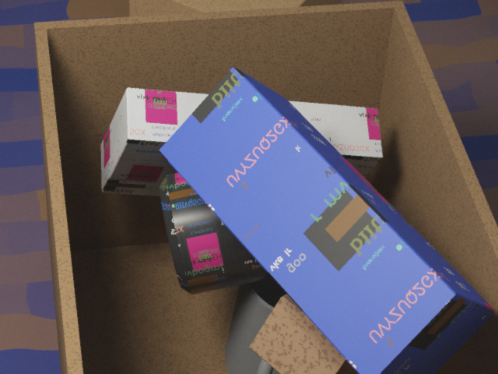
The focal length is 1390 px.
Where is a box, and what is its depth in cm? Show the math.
Pixel: (324, 231)
Edge pixels: (196, 108), (446, 361)
Apparent size = √((446 − 196)² + (361 − 108)²) = 356 px
True size ≈ 20.9 cm
Distance from the camera = focal length × true size ÷ apparent size = 1390 × 20.9 ÷ 356 = 81.6 cm
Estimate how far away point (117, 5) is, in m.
1.342
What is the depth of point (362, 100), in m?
1.040
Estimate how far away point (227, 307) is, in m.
1.061
